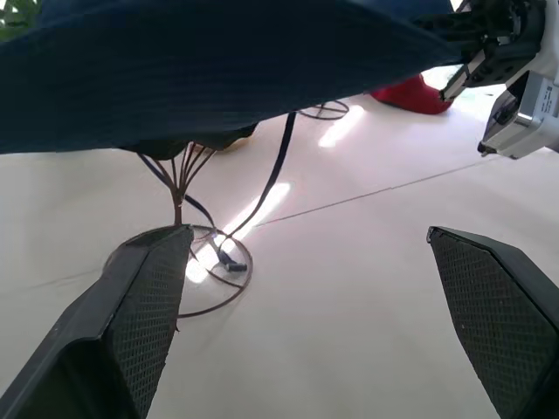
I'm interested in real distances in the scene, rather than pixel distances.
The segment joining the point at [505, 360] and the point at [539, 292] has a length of 1.6cm.
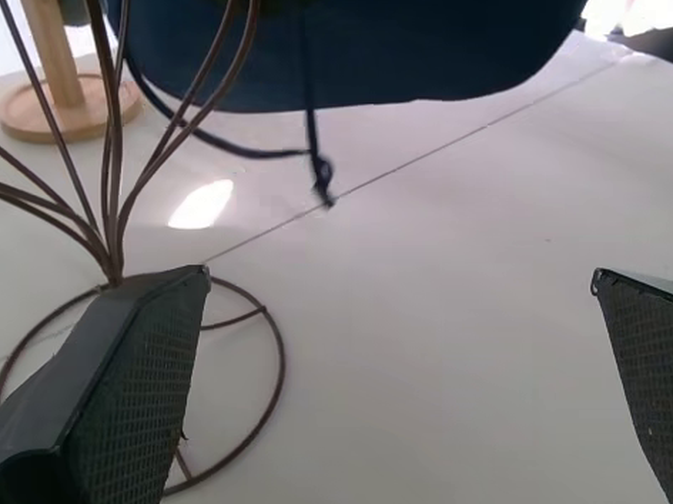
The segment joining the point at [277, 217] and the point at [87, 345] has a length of 34.3cm.
